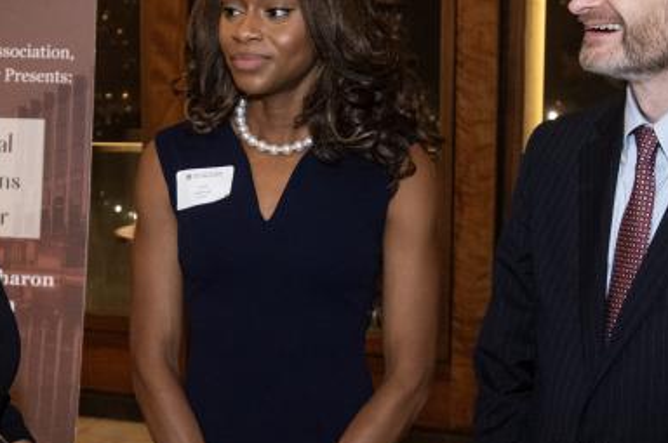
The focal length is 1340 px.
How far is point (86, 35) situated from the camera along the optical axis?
3585 mm

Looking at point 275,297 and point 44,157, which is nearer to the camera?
point 275,297

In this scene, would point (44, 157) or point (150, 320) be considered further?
point (44, 157)

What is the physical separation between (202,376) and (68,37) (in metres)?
1.55

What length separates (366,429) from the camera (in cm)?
223

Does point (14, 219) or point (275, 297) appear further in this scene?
point (14, 219)

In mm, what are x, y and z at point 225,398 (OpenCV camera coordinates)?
(-187, 305, 2293)

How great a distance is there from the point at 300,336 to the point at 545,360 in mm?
521

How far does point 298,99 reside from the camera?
7.64 ft

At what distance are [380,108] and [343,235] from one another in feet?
0.75

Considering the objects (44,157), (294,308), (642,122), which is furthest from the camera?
(44,157)

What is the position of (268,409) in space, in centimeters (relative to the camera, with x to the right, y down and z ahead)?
(-11, 32, 227)

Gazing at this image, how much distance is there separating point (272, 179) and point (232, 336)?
276mm

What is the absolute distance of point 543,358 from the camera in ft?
6.15

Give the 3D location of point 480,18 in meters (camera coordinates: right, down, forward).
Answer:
(0.65, -0.90, 6.07)

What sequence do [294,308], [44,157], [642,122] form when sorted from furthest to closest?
[44,157]
[294,308]
[642,122]

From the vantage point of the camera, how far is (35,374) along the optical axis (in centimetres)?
373

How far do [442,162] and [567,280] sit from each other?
4479 mm

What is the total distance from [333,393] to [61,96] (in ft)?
5.41

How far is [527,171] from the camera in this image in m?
1.99

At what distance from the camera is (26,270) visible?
3741 millimetres

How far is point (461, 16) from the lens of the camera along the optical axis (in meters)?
6.10

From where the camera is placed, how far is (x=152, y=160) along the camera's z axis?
2.36 meters
